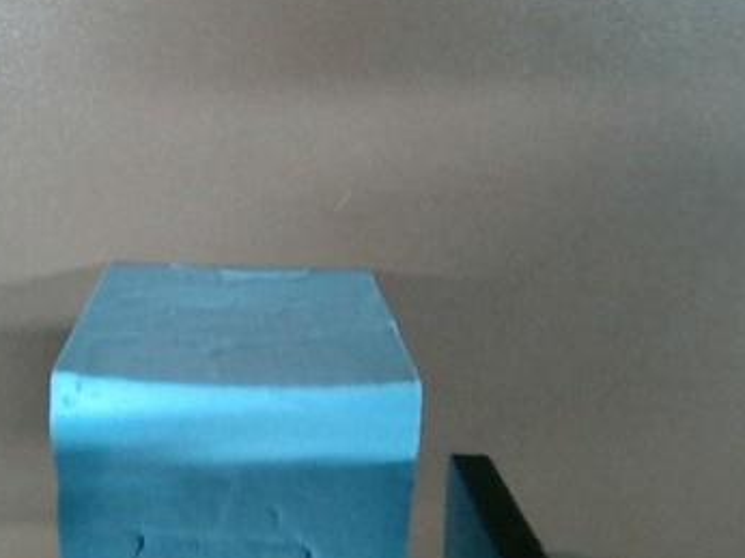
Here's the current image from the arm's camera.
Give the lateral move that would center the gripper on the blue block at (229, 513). 6 mm right.
